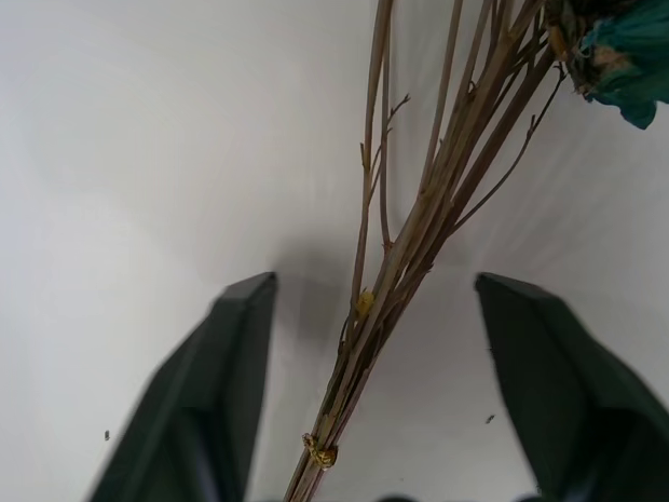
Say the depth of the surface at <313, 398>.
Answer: About 11.0 centimetres
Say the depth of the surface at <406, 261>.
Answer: About 10.3 centimetres
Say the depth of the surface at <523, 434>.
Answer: About 8.1 centimetres
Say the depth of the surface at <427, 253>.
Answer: About 10.4 centimetres
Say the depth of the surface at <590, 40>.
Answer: About 8.0 centimetres
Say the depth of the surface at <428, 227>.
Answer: About 10.1 centimetres
